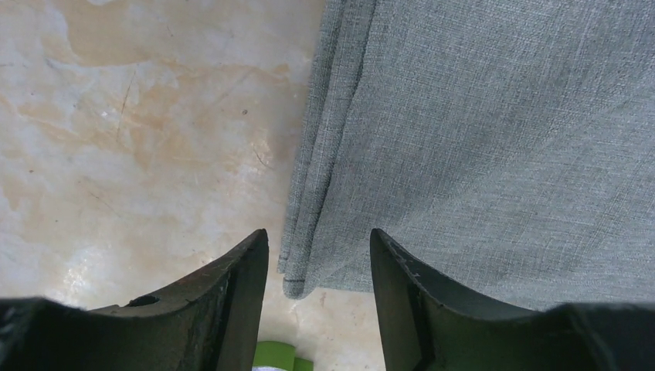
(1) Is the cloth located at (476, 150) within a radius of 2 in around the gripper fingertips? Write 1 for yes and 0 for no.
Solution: 0
